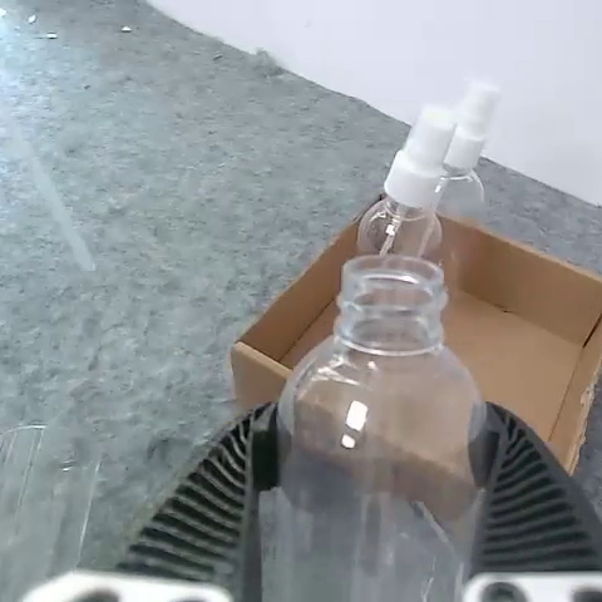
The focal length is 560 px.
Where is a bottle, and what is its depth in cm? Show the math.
Location: (380, 417)
Opposite edges: (277, 426), (482, 432)
Size in the image = sqrt((482 - 277)**2 + (432 - 426)**2) = 205 px
Physical size ~ 4.3 cm
Distance from the camera = focal length * physical size / size in the image = 560 * 4.3 / 205 = 11.7 cm
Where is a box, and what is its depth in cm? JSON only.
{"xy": [528, 316], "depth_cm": 35.3}
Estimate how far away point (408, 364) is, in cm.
11.8
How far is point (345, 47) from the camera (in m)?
0.51
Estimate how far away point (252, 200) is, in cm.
41.1
